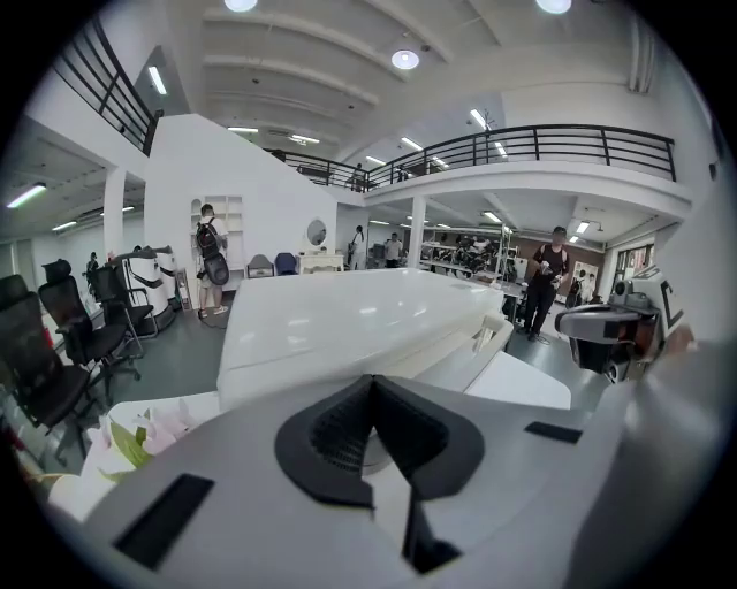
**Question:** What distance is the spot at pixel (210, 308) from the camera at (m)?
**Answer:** The camera is 2.241 m from the spot at pixel (210, 308).

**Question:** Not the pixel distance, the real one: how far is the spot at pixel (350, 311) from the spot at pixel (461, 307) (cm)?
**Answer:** It comes to 13.5 cm.

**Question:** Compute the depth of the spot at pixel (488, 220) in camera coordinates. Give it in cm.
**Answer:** Somewhere near 428.9 cm.

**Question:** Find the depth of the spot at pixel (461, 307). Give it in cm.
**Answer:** 19.6 cm from the camera.

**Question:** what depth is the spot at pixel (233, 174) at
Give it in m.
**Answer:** Its depth is about 2.190 m.

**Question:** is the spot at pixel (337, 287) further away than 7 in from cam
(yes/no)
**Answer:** Yes

